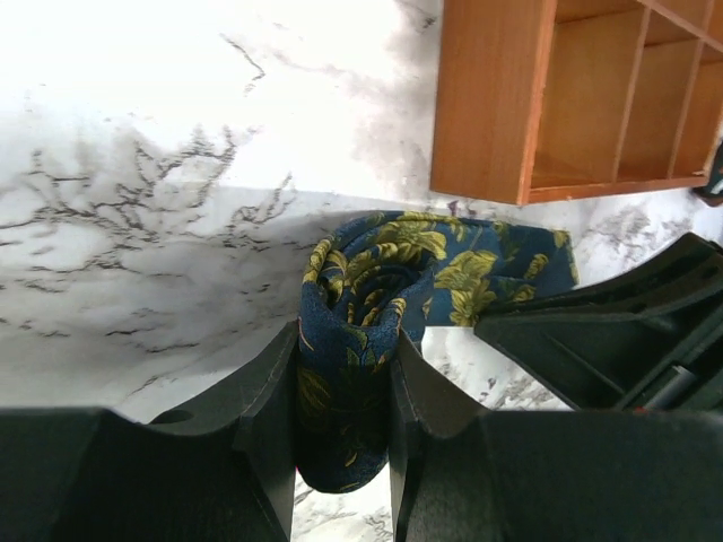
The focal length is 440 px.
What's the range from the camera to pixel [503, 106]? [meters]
0.175 m
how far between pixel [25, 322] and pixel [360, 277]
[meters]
0.101 m
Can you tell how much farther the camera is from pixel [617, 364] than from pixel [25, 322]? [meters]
0.097 m
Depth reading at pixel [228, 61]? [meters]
0.139 m
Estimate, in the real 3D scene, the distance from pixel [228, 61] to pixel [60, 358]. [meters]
0.105 m
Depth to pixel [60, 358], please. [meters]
0.131 m
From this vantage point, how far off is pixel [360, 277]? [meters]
0.159 m
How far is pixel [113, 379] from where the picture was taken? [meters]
0.142 m
